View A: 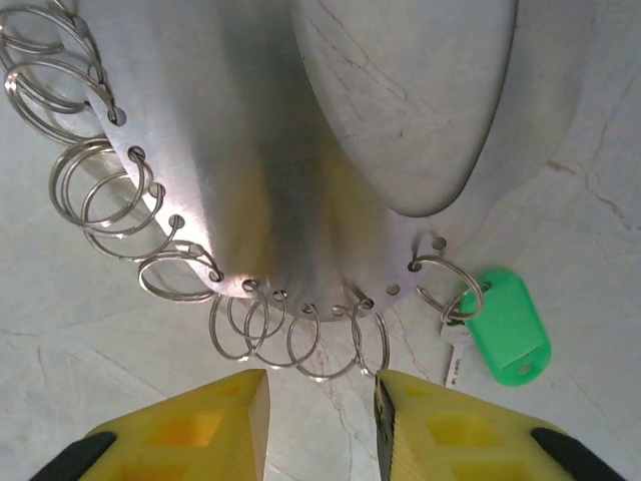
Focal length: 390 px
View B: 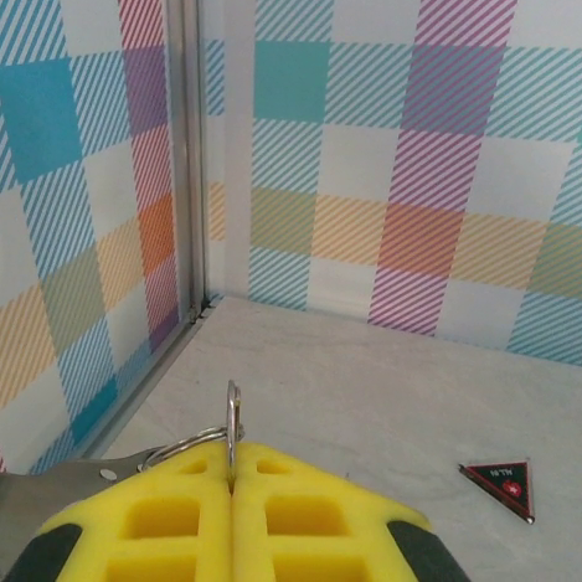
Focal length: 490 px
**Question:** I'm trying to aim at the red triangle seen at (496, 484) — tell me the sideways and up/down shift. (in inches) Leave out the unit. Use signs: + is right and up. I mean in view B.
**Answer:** +9.3, -10.7

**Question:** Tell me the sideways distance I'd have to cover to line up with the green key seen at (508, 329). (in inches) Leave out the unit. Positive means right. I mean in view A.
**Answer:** +2.4

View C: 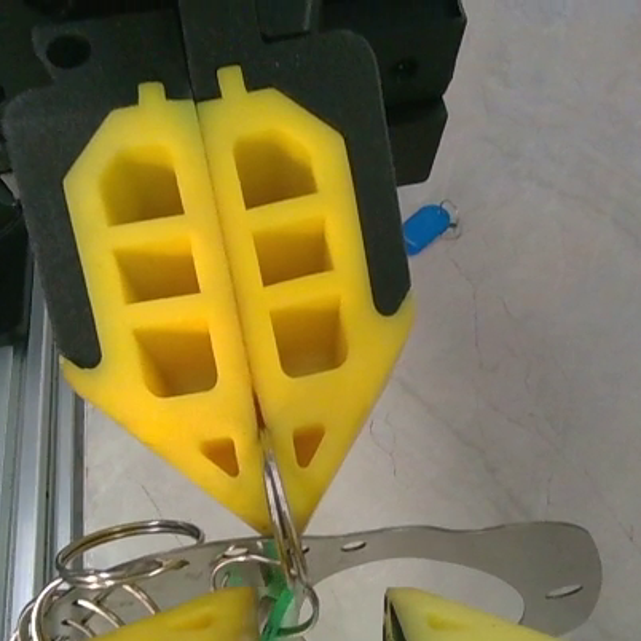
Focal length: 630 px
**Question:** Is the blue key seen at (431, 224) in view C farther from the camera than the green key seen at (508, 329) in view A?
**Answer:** Yes

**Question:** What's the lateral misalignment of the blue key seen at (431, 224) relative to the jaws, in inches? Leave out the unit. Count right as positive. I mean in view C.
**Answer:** +2.9

